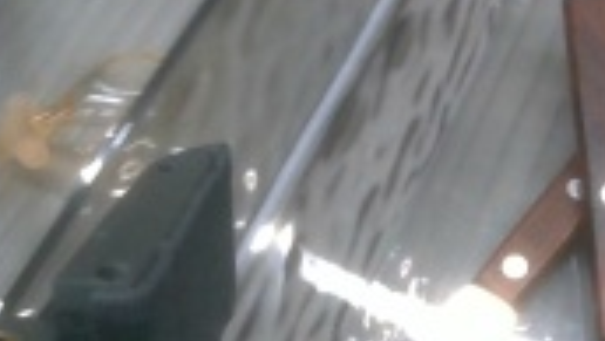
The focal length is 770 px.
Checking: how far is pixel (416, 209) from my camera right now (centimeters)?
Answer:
The depth is 21.4 centimeters.
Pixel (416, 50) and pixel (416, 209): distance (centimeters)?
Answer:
It comes to 5.4 centimeters.
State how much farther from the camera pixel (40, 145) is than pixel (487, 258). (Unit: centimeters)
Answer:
Estimated 3.4 centimeters.
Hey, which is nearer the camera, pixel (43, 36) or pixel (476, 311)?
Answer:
pixel (476, 311)
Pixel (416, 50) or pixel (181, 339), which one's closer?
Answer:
I'd say pixel (181, 339).
